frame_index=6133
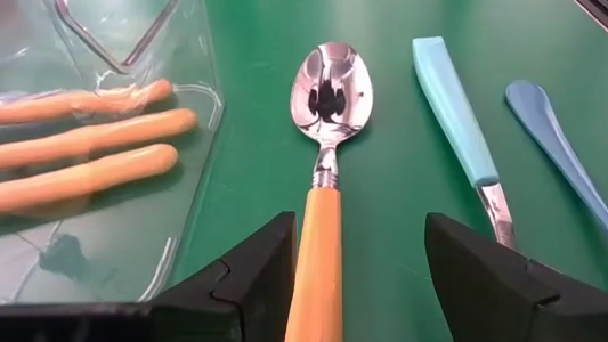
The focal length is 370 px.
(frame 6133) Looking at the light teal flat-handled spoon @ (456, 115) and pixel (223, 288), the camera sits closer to pixel (223, 288).
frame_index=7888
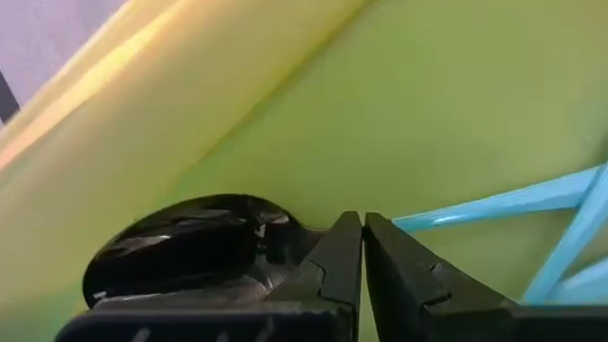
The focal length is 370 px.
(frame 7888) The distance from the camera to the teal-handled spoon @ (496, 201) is 0.11 m.
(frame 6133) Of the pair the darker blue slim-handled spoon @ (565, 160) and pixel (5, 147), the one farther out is pixel (5, 147).
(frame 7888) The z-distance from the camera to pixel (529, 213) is 0.11 m.
